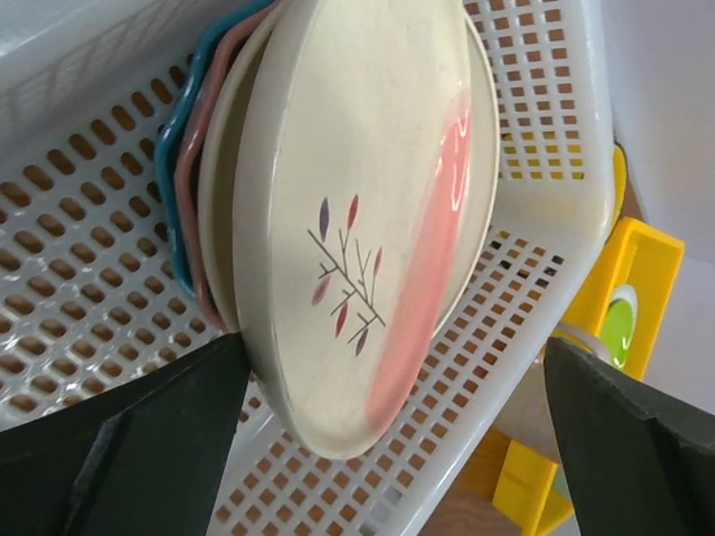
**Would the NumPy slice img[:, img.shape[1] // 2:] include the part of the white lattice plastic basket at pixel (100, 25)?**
No.

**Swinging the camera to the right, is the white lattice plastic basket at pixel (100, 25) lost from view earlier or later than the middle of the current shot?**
Earlier.

